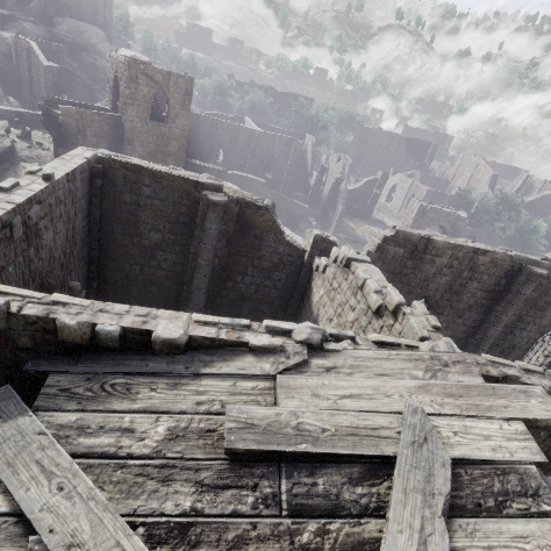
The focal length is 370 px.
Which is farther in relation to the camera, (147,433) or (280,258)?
(280,258)

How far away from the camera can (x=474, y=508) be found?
14.5ft

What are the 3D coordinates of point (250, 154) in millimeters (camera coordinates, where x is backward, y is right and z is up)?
(-51405, -3411, 15939)

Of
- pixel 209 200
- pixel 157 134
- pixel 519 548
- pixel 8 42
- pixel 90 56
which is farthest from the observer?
pixel 90 56

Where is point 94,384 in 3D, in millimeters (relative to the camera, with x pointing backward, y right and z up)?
(-5404, -2735, -1656)

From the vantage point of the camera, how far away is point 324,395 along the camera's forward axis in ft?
18.0

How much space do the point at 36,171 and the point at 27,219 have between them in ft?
7.15

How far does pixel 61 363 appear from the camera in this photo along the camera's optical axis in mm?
5656

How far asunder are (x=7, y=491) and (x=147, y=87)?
1410 inches

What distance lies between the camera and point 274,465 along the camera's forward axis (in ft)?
15.2

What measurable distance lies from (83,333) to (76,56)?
228 ft

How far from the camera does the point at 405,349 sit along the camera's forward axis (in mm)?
7171

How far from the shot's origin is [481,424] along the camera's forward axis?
5.40m

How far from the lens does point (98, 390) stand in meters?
5.33

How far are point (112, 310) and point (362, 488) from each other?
4553 millimetres

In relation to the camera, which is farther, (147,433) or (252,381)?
(252,381)

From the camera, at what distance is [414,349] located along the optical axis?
7.26 meters

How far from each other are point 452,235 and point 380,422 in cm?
5123

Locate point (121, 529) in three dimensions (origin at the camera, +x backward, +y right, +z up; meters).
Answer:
(-3.64, -1.63, -2.69)

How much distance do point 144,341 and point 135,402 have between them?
103cm

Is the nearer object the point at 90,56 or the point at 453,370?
the point at 453,370

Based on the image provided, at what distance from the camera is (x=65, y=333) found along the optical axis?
5473mm

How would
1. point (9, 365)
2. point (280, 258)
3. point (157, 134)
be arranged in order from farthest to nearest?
point (157, 134), point (280, 258), point (9, 365)
